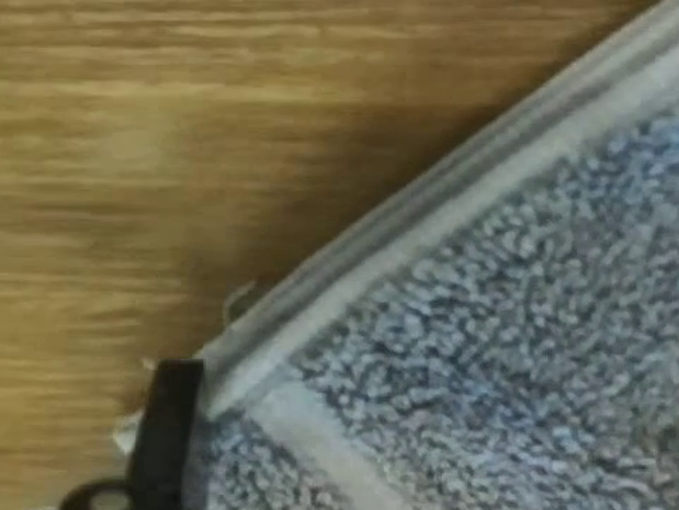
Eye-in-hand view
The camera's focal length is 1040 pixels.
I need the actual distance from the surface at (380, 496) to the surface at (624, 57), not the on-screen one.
3.1 inches
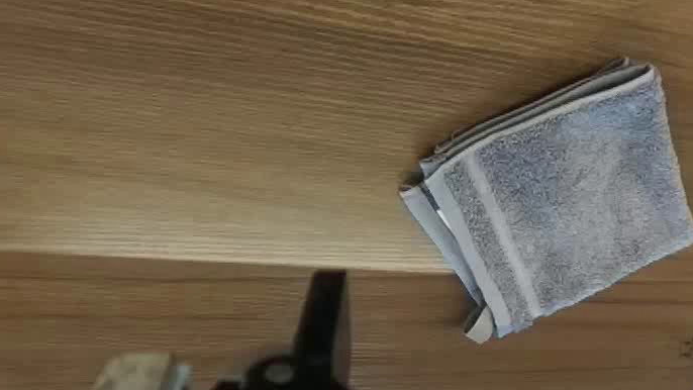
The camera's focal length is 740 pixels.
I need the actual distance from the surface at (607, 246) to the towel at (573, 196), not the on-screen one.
2.2 inches
